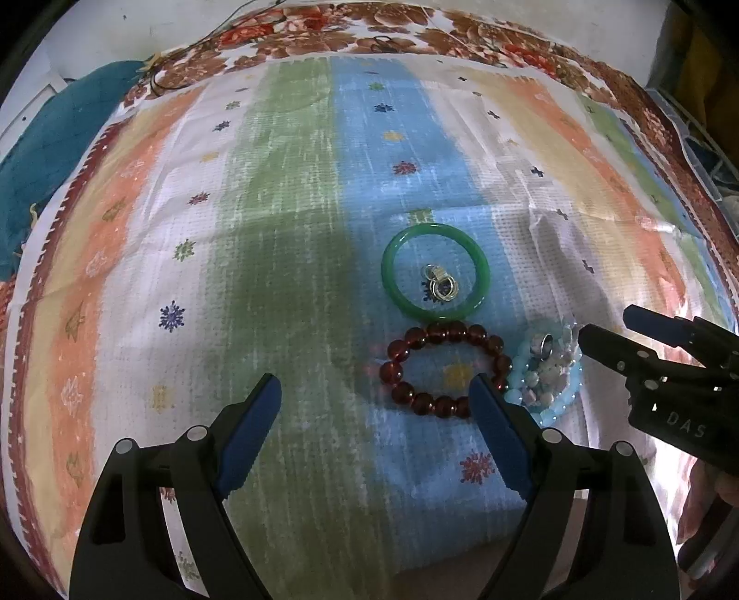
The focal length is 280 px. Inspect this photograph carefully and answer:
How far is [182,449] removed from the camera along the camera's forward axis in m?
0.063

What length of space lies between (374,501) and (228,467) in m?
0.095

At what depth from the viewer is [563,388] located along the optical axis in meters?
0.151

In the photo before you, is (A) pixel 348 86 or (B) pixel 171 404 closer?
(B) pixel 171 404

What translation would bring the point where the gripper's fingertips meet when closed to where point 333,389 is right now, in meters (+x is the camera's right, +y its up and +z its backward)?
(-0.023, -0.013, -0.025)

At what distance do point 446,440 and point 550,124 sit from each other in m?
0.448

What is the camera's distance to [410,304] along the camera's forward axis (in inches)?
6.98

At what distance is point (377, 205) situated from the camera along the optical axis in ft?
0.687

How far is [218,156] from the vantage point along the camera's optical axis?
230 mm

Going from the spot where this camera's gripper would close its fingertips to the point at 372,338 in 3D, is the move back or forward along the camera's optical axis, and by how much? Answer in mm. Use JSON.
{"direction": "forward", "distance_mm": 40}

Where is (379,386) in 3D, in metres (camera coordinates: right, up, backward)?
(0.003, -0.047, -0.158)

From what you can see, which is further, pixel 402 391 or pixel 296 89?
pixel 296 89

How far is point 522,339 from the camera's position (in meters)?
0.170

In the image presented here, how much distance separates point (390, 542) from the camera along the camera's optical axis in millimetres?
116

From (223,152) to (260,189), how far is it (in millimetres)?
86

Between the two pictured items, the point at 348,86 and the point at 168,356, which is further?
the point at 348,86

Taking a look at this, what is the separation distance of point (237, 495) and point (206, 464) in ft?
0.292

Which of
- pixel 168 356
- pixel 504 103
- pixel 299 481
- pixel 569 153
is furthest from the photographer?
pixel 504 103

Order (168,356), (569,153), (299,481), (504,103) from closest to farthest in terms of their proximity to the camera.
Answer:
1. (299,481)
2. (168,356)
3. (569,153)
4. (504,103)

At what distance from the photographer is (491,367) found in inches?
6.44

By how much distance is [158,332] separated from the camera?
157mm

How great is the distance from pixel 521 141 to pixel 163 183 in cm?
40.1

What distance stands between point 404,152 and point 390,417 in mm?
222

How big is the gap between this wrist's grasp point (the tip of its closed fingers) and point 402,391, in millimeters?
31

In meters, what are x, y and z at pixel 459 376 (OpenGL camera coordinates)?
(0.051, -0.043, -0.162)

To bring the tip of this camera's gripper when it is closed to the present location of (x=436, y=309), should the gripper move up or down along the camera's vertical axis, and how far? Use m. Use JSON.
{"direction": "up", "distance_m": 0.032}

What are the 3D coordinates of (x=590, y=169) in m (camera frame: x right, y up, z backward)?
(0.281, 0.176, -0.258)
